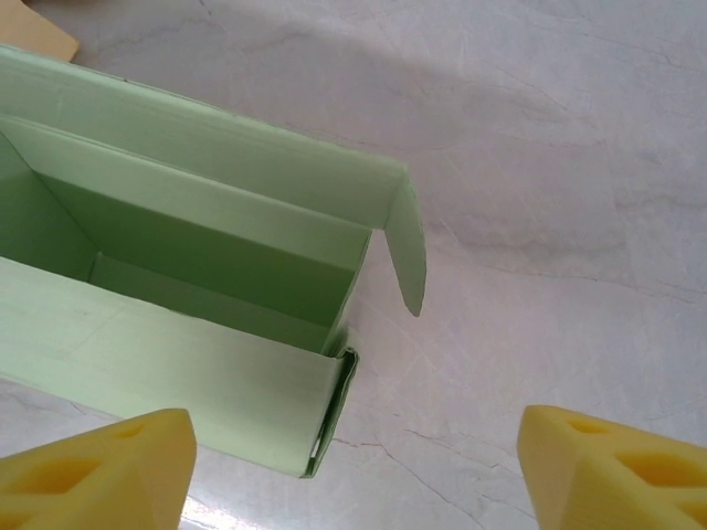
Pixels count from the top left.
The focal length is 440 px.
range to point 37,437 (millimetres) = 227
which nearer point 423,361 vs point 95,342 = point 95,342
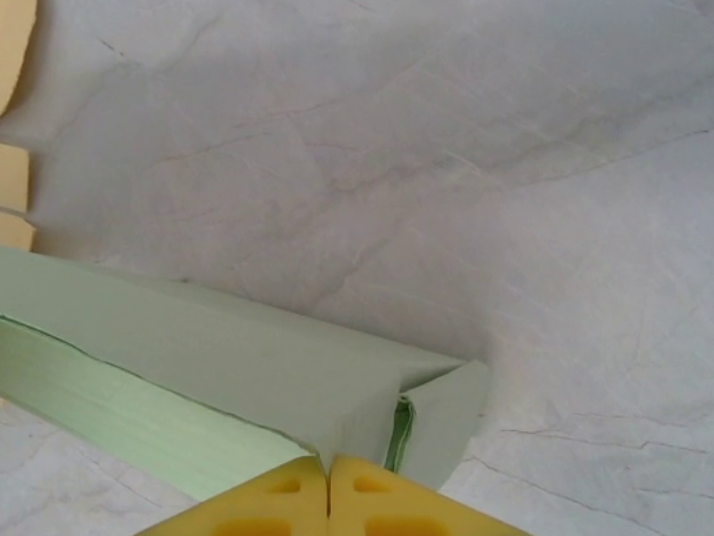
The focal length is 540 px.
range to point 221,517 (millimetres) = 68
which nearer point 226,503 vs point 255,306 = point 226,503
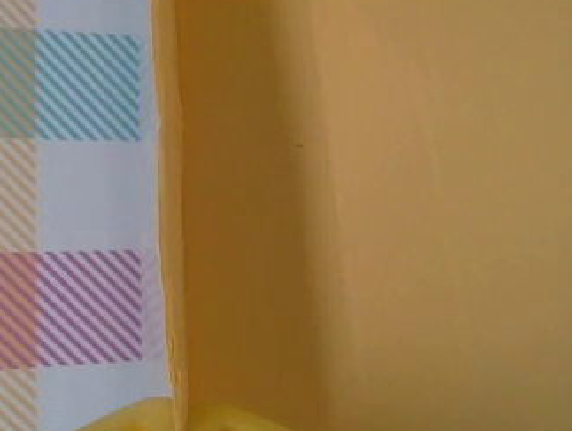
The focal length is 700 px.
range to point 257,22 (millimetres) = 143
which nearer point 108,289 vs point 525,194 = point 525,194
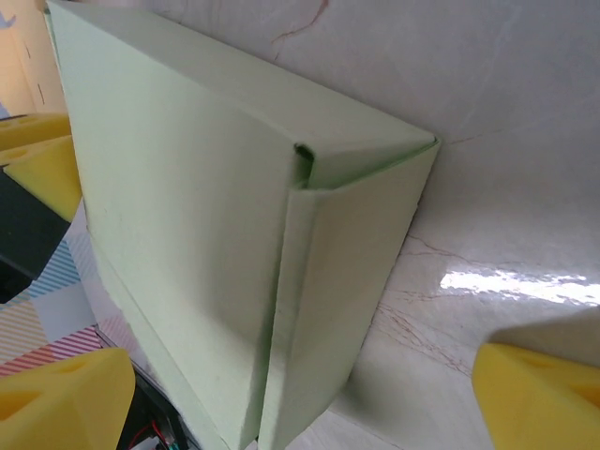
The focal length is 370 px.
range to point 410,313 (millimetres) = 104
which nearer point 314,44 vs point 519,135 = point 519,135
